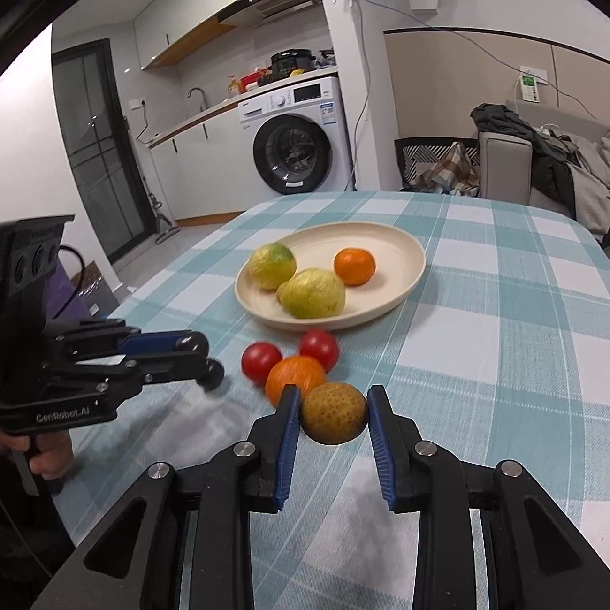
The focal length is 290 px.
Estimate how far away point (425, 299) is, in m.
0.259
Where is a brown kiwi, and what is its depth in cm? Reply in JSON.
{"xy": [334, 419], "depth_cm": 10.6}
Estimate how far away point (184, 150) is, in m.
1.657
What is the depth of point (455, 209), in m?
0.425
